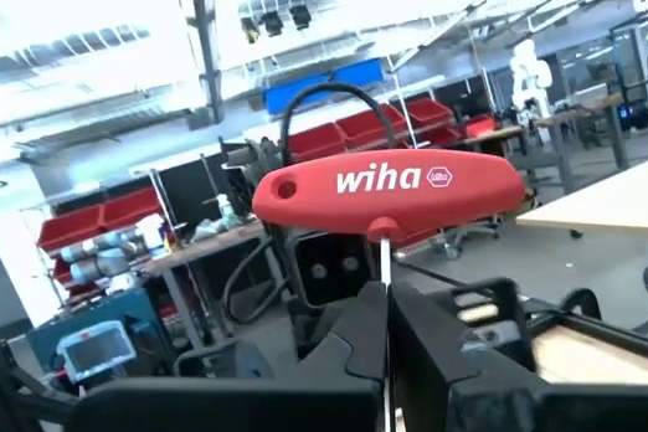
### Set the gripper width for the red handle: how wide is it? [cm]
approx. 2.5 centimetres

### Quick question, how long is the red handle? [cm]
approx. 7.6 centimetres

